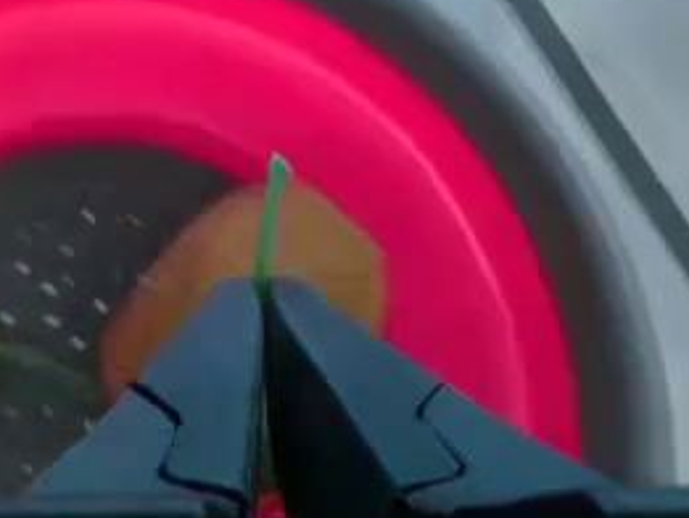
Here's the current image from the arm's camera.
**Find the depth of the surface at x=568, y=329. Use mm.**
197 millimeters

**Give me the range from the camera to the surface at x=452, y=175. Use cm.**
20.3 centimeters

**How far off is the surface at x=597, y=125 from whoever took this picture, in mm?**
1680 millimeters

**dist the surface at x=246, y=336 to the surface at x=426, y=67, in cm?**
12.9 centimeters

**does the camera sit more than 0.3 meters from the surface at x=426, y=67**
No

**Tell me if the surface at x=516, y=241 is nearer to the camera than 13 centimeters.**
No

